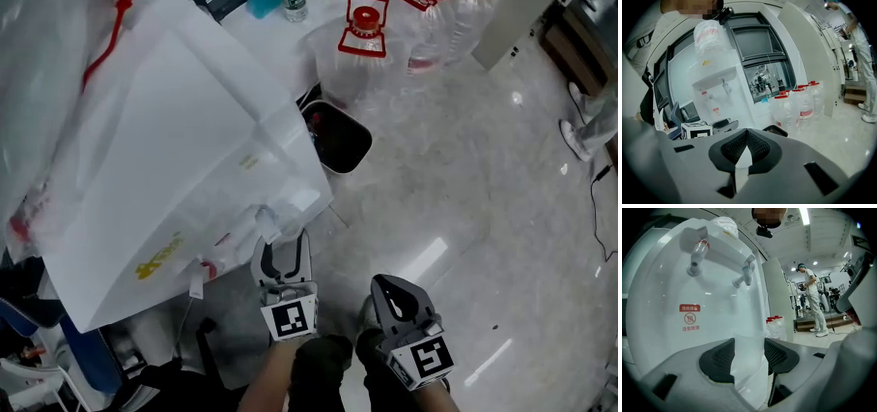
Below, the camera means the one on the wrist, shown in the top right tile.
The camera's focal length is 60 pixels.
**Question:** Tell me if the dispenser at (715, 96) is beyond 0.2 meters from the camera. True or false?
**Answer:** True.

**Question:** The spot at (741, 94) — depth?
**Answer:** Roughly 0.30 meters from the viewpoint.

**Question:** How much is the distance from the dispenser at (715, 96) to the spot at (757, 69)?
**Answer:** Looks like 1.12 meters.

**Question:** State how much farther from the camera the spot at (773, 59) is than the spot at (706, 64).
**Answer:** I'd say 0.67 meters.

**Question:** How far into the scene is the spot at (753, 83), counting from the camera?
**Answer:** Maybe 1.21 meters.

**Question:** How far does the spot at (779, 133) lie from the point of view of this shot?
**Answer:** I'd say 0.52 meters.

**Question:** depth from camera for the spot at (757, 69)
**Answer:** 1.16 meters or so.

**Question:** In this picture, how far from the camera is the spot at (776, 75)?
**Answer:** 1.32 meters, roughly.

